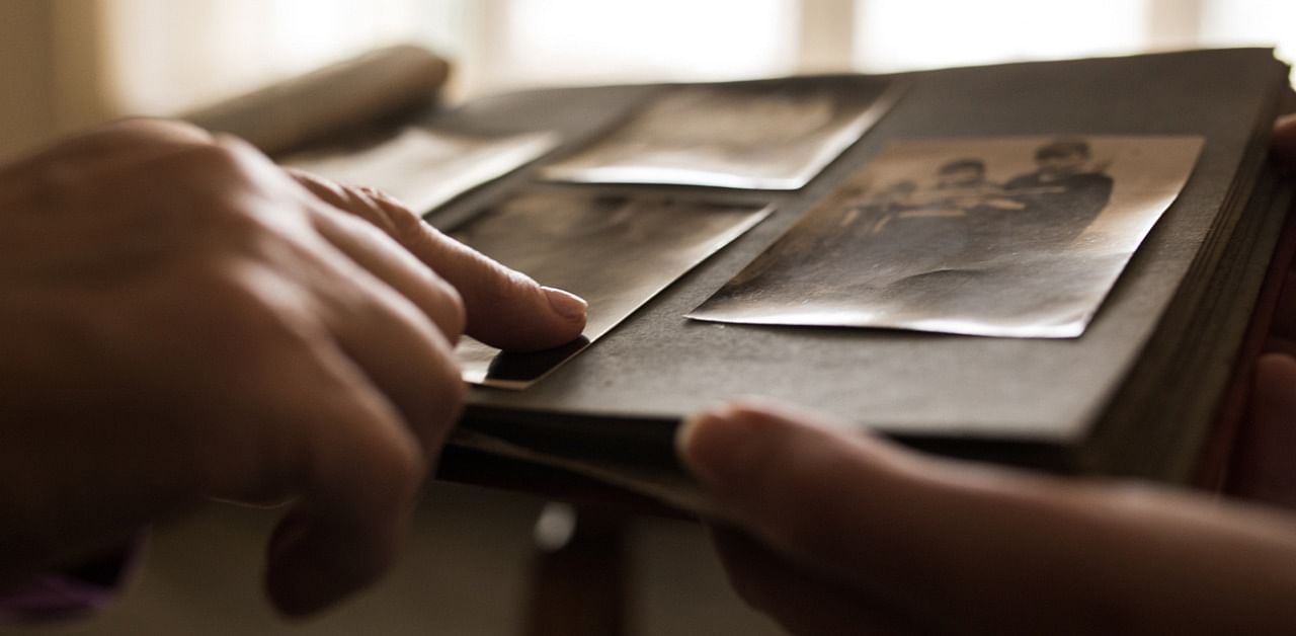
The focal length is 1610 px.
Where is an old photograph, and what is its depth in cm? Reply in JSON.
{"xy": [966, 237], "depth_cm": 38.0}
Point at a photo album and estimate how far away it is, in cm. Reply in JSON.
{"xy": [861, 259], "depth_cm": 37.9}
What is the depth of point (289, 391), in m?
0.276
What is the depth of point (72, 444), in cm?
27.2
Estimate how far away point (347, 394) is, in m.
0.282
